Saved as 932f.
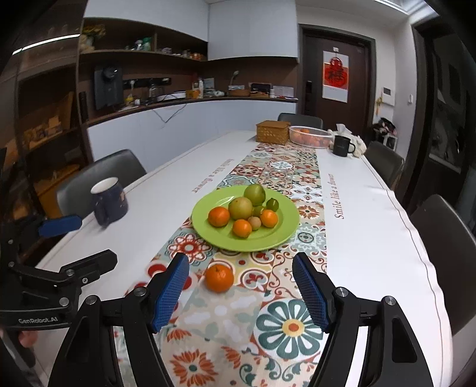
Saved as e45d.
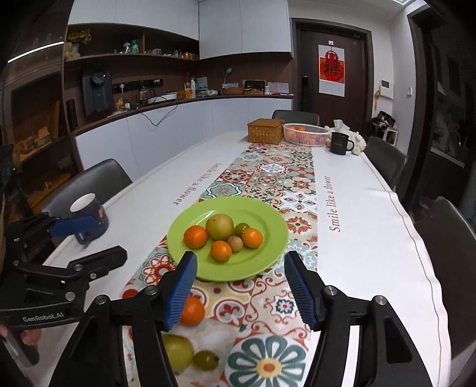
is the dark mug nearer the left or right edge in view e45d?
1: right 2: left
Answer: 1
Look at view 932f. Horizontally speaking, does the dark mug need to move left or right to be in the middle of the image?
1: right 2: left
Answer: 1
